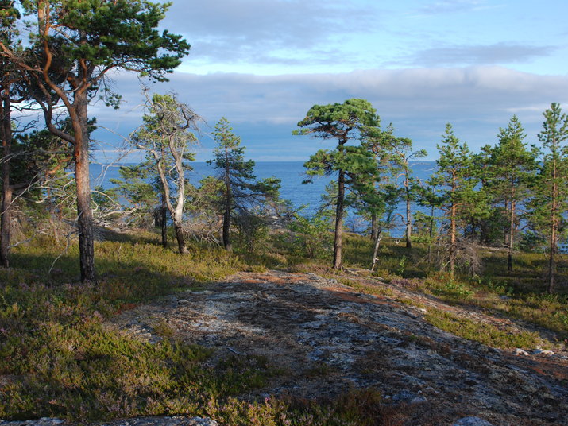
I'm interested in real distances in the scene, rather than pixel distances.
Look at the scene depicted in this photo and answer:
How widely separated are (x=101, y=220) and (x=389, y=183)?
29286mm

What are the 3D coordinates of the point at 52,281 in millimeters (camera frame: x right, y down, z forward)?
(-8712, 2579, 13450)

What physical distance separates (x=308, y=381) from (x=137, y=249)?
19117 mm

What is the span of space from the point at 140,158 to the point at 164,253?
21.4ft

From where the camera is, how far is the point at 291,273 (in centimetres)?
2104

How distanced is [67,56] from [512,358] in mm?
15672

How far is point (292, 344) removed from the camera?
348 inches

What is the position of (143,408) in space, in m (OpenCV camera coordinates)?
(-2.28, 3.16, 5.83)

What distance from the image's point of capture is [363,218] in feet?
126

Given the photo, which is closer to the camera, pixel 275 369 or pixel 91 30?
pixel 275 369

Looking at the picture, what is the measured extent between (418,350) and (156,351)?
20.6ft

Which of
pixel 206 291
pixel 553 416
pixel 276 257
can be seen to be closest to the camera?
pixel 553 416

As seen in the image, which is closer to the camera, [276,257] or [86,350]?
[86,350]

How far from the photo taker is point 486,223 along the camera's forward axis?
38046 millimetres

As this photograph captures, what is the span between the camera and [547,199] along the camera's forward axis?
23268 millimetres

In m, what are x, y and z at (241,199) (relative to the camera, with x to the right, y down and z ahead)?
(-3.03, -1.00, 25.94)

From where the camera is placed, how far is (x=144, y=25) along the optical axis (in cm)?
1156

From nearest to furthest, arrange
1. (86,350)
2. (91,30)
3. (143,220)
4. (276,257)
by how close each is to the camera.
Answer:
(86,350), (91,30), (276,257), (143,220)

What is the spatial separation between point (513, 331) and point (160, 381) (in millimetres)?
13741

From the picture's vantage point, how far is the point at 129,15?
11.3 m

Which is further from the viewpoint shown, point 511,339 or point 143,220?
point 143,220

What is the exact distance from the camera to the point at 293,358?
26.2 feet

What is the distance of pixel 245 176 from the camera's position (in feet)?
84.4
